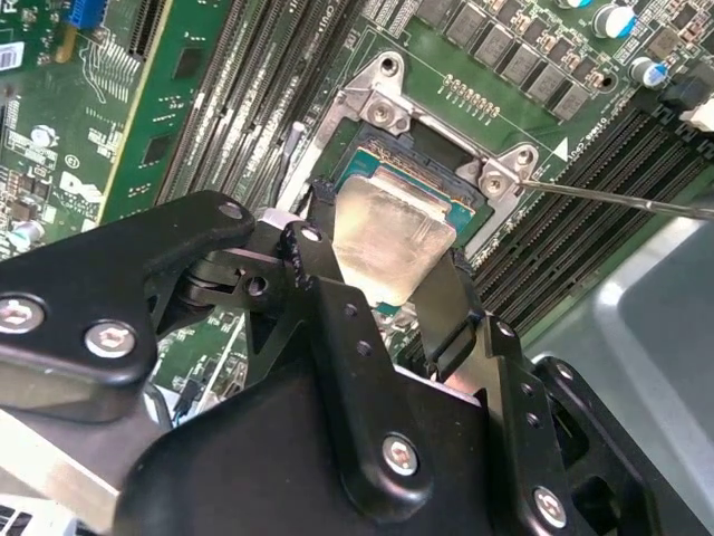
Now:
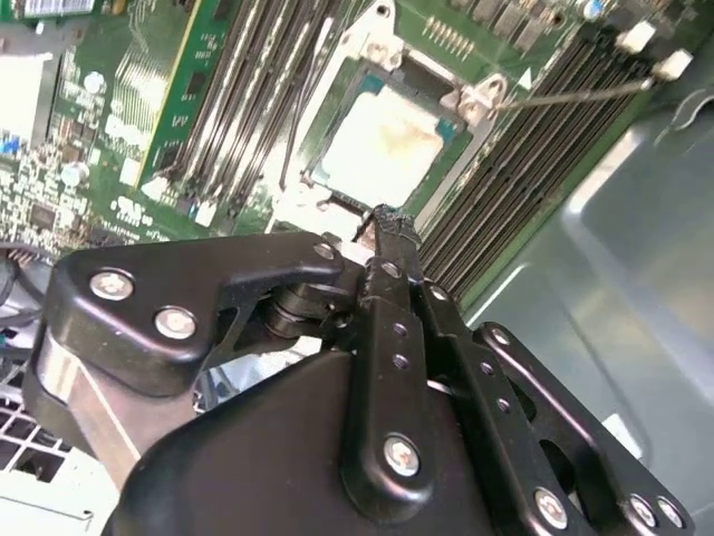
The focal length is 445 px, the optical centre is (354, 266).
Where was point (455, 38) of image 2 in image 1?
[478, 100]
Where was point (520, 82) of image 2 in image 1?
[555, 152]
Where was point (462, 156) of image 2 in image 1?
[480, 232]
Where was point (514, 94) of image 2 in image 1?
[547, 166]
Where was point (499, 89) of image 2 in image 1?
[528, 160]
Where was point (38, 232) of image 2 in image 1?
out of view
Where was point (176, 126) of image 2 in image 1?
[135, 195]
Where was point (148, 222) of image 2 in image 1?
hidden
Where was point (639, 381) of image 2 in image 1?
out of view
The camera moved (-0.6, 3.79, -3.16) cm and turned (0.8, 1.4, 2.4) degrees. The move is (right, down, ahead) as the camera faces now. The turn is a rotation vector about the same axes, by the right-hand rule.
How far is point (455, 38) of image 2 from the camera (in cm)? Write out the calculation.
Same point in image 1: (478, 100)
Lens distortion: small
Without the rotation = (478, 100) rotated by (-0.8, -1.4, -2.4) degrees = (459, 103)
Parallax in y = 103 - 38 = 65 px
Pixels from centre = 103 - 266 = -163 px
Depth = (focal length * move down - pixels from centre * move ahead) / parallax = (445 * 3.79 - (-163) * (-3.16)) / 65 = (1686.55 - 515.08) / 65 = 1171.47 / 65 = 18.0 cm
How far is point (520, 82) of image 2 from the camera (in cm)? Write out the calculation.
Same point in image 1: (555, 152)
Lens distortion: small
Without the rotation = (555, 152) rotated by (-0.8, -1.4, -2.4) degrees = (537, 152)
Parallax in y = 152 - 82 = 70 px
Pixels from centre = 152 - 266 = -114 px
Depth = (focal length * move down - pixels from centre * move ahead) / parallax = (445 * 3.79 - (-114) * (-3.16)) / 70 = (1686.55 - 360.24) / 70 = 1326.31 / 70 = 18.9 cm
